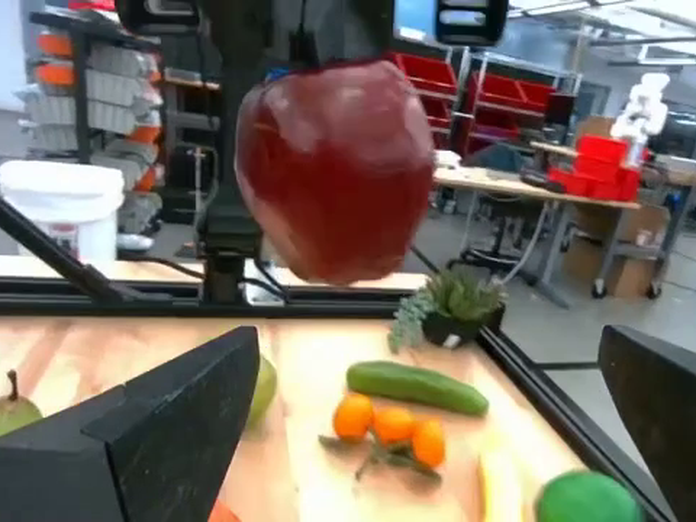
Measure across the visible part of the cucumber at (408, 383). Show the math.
Real size ≈ 16.1 cm
Endpoints: (347, 371), (486, 399)
Apparent size = √((486 - 347)² + (399 - 371)²) = 142 px
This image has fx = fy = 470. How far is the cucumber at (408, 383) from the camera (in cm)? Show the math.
Depth = focal length · real size / apparent size = 470 · 16.1 / 142 = 53.3 cm
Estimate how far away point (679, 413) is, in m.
0.08
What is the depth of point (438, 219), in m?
4.62
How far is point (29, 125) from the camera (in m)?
2.16
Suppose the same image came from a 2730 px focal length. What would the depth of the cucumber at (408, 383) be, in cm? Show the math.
Depth = focal length · real size / apparent size = 2730 · 16.1 / 142 = 309.5 cm
